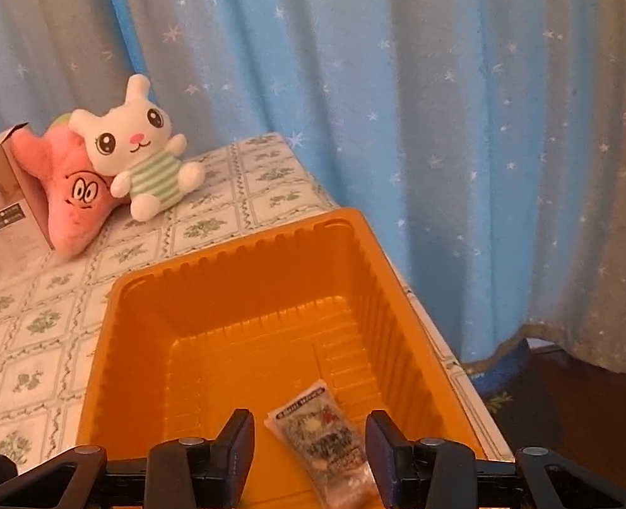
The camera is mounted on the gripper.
Pixel <40, 141> appears at a camera distance of 57.6 centimeters.
Pixel <74, 163> appears at a camera distance of 58.9 centimeters.
Pixel <281, 325> appears at a camera distance of 38.2 centimeters.
Pixel <3, 168> appears at a camera distance of 54.9 centimeters.
Pixel <43, 482> appears at a camera distance of 7.0 centimeters.
